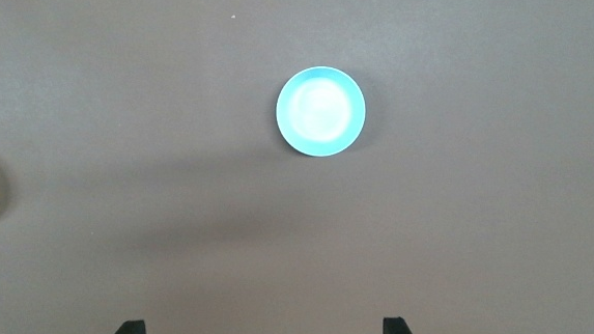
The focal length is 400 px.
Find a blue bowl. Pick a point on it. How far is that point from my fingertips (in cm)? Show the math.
Where the fingertips would meet: pixel (265, 325), depth ≈ 16.4 cm
Blue bowl: pixel (320, 110), depth ≈ 58.4 cm
Ahead = object depth − fingertip depth = 58.4 − 16.4 = 42.0 cm
Right of the fingertips ≈ 5.3 cm
Down from the fingertips ≈ -15.9 cm
Distance = √(ahead² + right² + down²) = √(42.0² + 5.3² + (-15.9)²) = 45.2 cm
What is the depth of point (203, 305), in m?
0.643
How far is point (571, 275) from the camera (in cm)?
62.5
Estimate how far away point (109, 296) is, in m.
0.642
